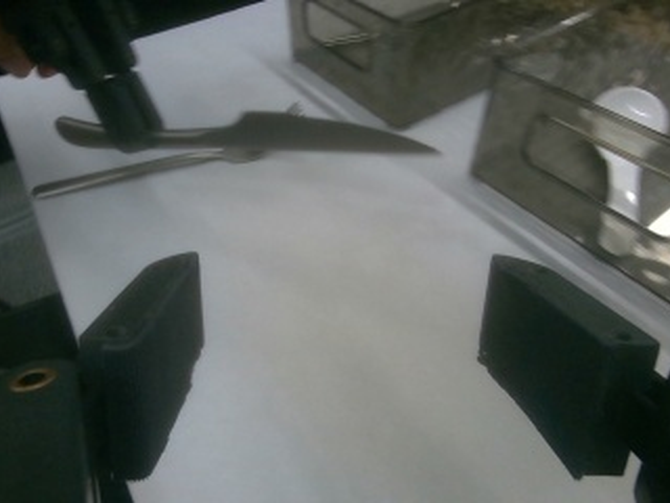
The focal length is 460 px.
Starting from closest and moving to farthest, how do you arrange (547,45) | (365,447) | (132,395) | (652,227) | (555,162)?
1. (132,395)
2. (365,447)
3. (652,227)
4. (547,45)
5. (555,162)

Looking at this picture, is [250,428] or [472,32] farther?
[472,32]

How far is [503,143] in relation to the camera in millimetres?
266

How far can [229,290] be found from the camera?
242 millimetres

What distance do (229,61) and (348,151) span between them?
0.565 feet

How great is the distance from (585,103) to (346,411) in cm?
17.7

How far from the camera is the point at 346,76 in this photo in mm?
350

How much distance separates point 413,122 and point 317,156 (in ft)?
0.251

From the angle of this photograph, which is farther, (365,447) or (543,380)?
(365,447)

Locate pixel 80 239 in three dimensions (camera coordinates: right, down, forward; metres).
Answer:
(-0.156, -0.007, 0.267)

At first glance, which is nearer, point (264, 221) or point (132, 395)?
point (132, 395)

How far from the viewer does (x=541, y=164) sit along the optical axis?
25.2cm

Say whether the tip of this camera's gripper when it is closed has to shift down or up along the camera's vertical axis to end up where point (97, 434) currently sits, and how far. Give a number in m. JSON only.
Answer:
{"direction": "down", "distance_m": 0.019}

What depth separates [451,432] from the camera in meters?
0.194

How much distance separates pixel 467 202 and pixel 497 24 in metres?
0.135

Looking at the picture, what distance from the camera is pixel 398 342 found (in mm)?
222

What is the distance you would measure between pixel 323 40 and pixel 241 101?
0.080 m

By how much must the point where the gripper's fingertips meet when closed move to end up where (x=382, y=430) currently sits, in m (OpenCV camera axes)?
(0.019, 0.069, 0.082)

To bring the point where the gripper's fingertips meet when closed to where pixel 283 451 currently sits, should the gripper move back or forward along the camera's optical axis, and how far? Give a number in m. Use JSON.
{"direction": "forward", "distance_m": 0.075}

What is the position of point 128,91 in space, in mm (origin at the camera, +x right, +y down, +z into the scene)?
(-114, -89, 243)

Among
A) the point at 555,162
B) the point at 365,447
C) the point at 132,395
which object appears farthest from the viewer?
the point at 555,162

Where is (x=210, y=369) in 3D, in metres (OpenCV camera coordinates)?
(-0.059, 0.056, 0.212)

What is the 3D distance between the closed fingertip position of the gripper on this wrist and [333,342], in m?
0.115

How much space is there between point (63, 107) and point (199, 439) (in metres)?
0.312

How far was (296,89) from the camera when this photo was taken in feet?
1.231

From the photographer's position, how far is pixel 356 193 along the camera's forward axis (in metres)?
0.291

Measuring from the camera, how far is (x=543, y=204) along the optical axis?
26.4 cm
